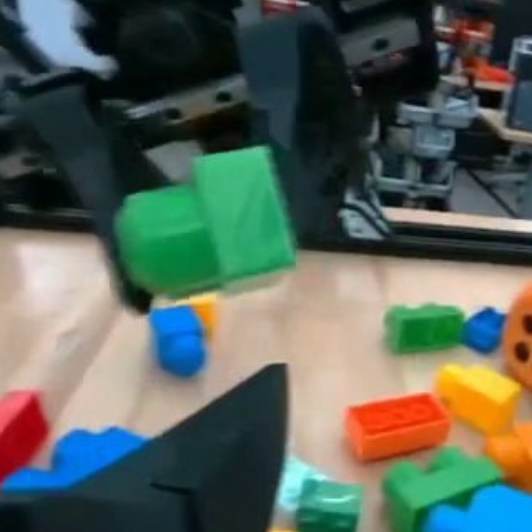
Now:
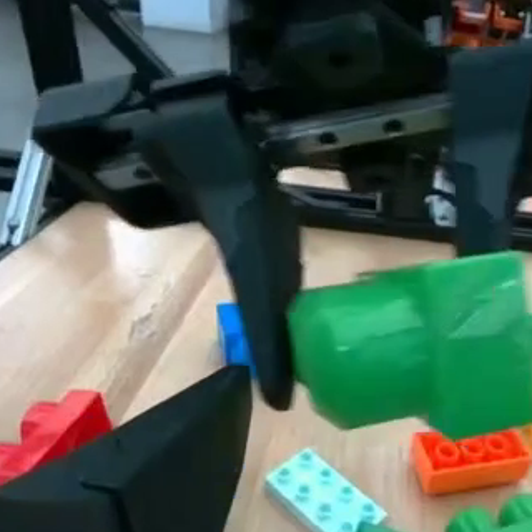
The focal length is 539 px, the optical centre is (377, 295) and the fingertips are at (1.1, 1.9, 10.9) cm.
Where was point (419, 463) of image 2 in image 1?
[353, 431]
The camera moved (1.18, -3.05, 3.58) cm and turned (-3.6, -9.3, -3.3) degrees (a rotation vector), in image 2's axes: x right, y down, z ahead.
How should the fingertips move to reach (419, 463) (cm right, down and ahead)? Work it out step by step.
Match in image 1: (353, 431)
Lens distortion: small
With the camera's turn undone = (353, 431) rotated by (3.6, 9.3, 3.3) degrees = (434, 397)
Disparity in y = 397 − 463 = -66 px
Pixels from centre = 397 − 295 = 102 px
Depth = (focal length × move down − pixels from centre × move ahead) ÷ disparity = (539 × (-3.05) − 102 × 3.58) ÷ (-66) = (-1643.95 − 365.16) ÷ (-66) = -2009.11 ÷ (-66) = 30.4 cm
Right of the camera = (x − centre x) × depth ÷ focal length = (419 − 377) × 30.4 ÷ 539 = 2.4 cm
Down from the camera = (y − centre y) × depth ÷ focal length = (463 − 295) × 30.4 ÷ 539 = 9.5 cm
Offset = (right, down, depth) − fingertips = (2.4, 9.5, 30.4) − (1.1, 1.9, 10.9) = (1.3, 7.6, 19.5) cm
Would closing now pinch that exact spot? no
